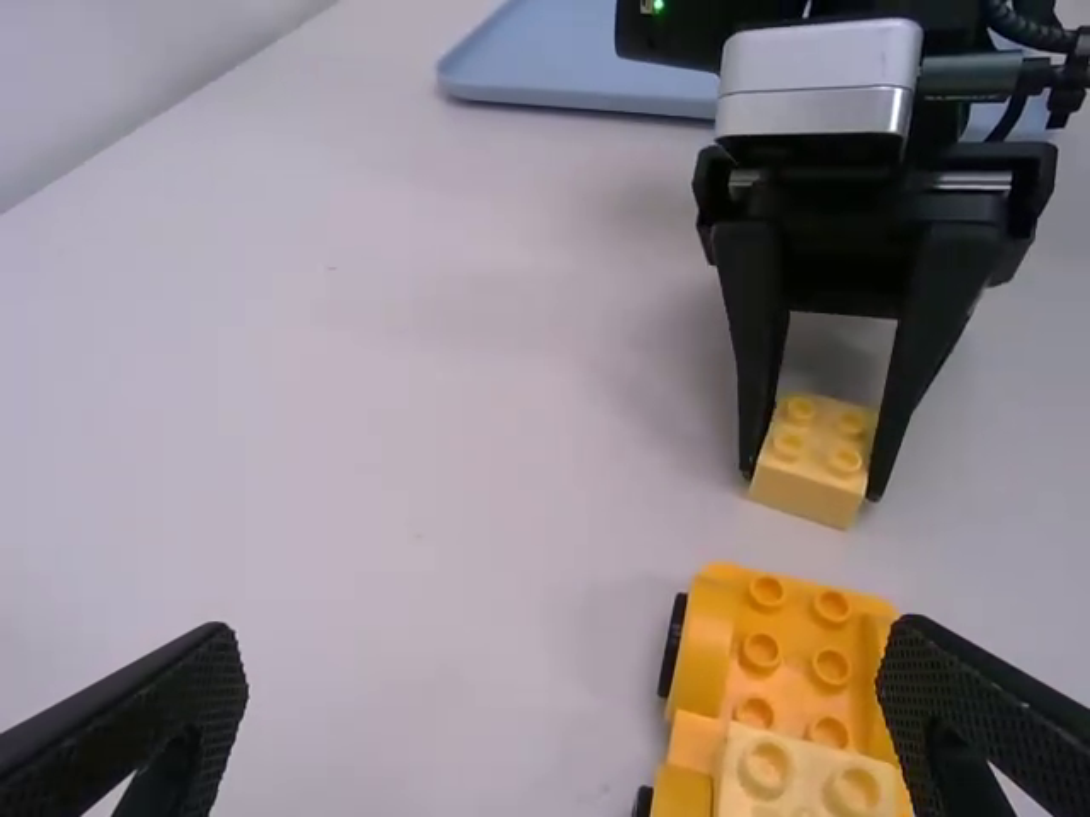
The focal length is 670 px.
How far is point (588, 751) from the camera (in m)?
0.167
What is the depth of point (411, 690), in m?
0.178
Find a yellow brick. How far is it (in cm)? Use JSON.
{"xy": [814, 451], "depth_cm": 20.5}
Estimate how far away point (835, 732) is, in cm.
14.7
